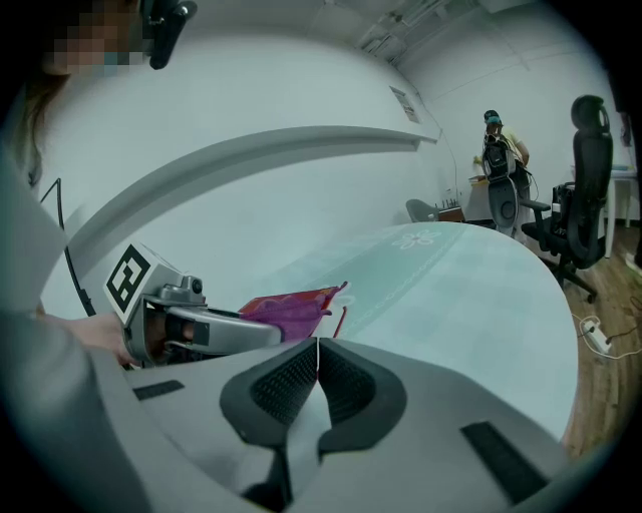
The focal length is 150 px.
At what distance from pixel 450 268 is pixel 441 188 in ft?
7.90

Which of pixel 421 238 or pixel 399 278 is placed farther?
pixel 421 238

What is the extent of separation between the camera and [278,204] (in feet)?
2.77

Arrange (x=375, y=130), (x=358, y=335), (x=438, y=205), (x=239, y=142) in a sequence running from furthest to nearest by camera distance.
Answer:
(x=438, y=205), (x=375, y=130), (x=239, y=142), (x=358, y=335)

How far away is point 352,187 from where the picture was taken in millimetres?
1082

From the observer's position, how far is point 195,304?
140 millimetres

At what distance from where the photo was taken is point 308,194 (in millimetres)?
926

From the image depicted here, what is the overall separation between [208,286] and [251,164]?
0.72 meters

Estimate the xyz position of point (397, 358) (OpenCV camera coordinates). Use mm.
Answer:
(44, 56, 72)

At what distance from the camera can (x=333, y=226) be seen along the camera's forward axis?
3.351 ft

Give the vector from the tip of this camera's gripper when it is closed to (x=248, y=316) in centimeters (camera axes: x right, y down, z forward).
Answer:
(-6.5, 0.3, 3.1)

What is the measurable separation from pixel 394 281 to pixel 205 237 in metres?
0.86

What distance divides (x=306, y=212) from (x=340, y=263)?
1.719 ft

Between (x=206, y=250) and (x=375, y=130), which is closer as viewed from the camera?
(x=206, y=250)

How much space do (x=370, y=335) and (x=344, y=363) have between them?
141 mm

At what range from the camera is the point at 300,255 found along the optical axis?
929mm

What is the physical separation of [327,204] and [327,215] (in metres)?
0.08

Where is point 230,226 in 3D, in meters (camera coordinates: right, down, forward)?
(-0.487, -0.179, 0.734)

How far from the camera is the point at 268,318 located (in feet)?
0.45

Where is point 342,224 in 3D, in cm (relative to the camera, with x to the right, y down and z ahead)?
(15.4, -25.1, 105.6)

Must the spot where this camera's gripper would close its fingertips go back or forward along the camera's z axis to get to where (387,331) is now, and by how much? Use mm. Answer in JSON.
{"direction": "forward", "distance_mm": 84}

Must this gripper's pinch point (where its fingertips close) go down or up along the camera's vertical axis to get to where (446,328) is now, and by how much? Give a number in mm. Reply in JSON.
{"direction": "down", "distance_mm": 32}

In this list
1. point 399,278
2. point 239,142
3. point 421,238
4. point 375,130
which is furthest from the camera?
point 375,130

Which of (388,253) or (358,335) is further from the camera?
(388,253)

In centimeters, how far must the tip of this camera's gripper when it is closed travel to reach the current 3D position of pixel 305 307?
5.4

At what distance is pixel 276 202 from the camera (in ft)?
2.75

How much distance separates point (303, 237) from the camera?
92.9 centimetres
